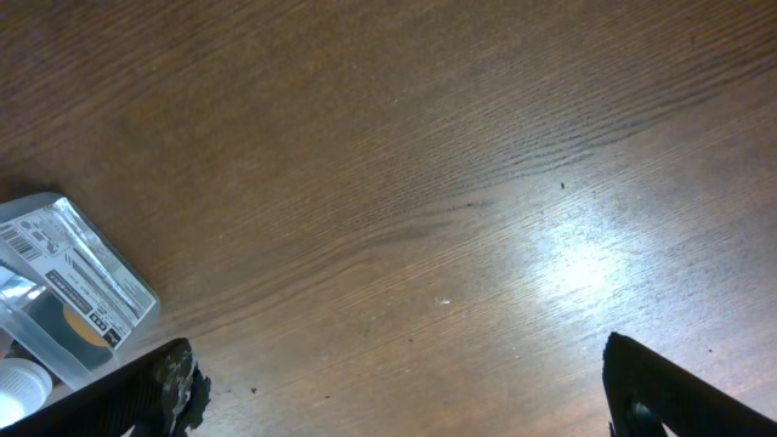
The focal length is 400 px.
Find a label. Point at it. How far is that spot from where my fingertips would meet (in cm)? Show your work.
Where the fingertips would meet: at (384, 361), depth ≈ 9.5 cm
Label: at (50, 236), depth ≈ 22.9 cm
Ahead = object depth − fingertip depth = 22.9 − 9.5 = 13.4 cm
Right of the fingertips ≈ -19.6 cm
Down from the fingertips ≈ -2.4 cm
Distance = √(ahead² + right² + down²) = √(13.4² + (-19.6)² + (-2.4)²) = 23.9 cm
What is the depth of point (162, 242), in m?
0.280
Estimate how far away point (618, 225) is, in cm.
29.7
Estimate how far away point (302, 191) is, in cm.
27.4
